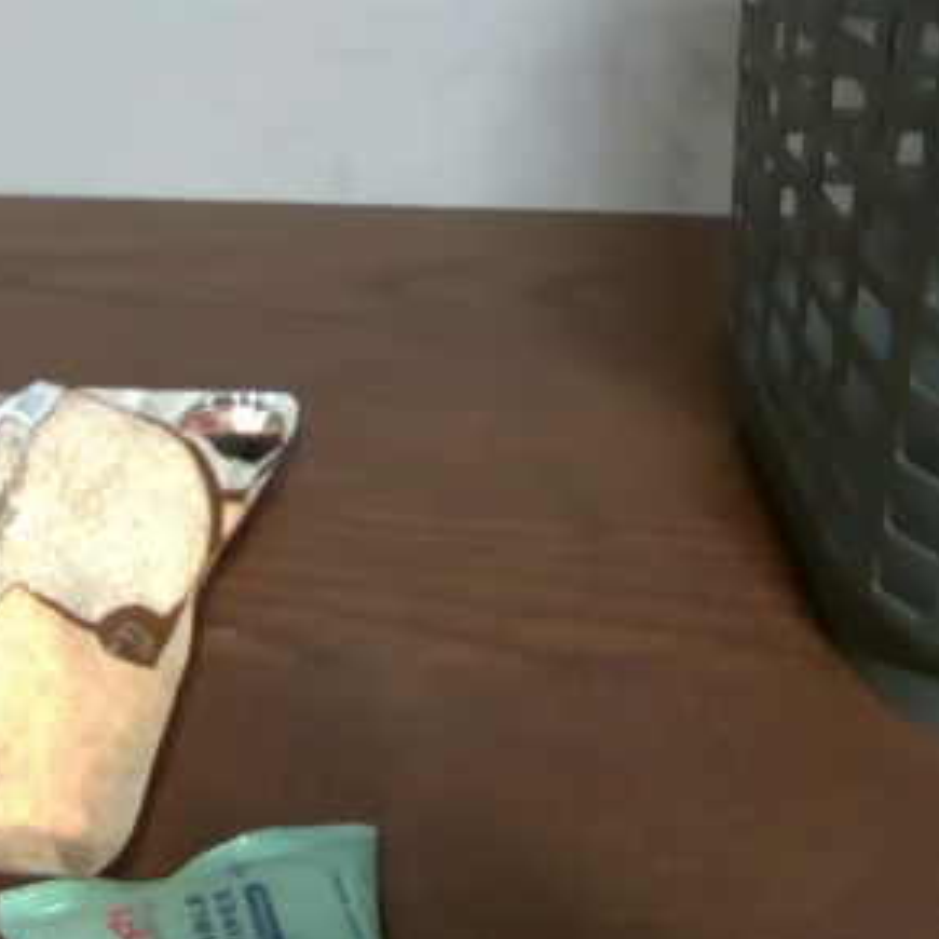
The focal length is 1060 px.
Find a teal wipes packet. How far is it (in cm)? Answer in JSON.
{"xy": [273, 895], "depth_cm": 22.6}
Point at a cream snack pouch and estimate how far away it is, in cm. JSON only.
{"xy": [14, 600], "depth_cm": 31.0}
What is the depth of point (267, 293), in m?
0.523
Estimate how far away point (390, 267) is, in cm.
55.0
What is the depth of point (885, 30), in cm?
24.3
